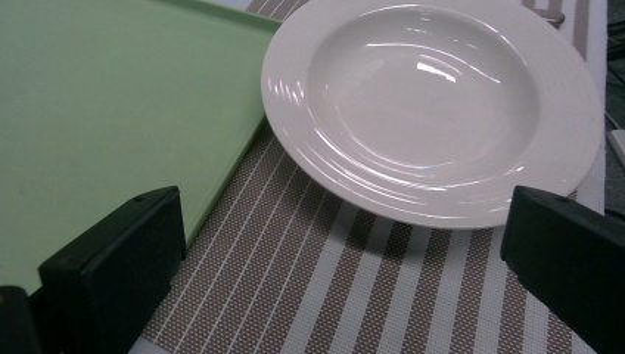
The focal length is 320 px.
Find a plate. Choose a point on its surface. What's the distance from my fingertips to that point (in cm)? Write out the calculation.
Where the fingertips would meet: pixel (337, 195), depth ~ 11.2 cm
Plate: pixel (434, 109), depth ~ 22.9 cm
Ahead = object depth - fingertip depth = 22.9 - 11.2 = 11.7 cm
Right of the fingertips ~ 7.9 cm
Down from the fingertips ~ -5.4 cm
Straight-line distance = sqrt(ahead**2 + right**2 + down**2) = sqrt(11.7**2 + 7.9**2 + (-5.4)**2) = 15.1 cm
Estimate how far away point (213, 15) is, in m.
0.29
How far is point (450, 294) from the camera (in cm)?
17.7
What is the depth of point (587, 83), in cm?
20.5
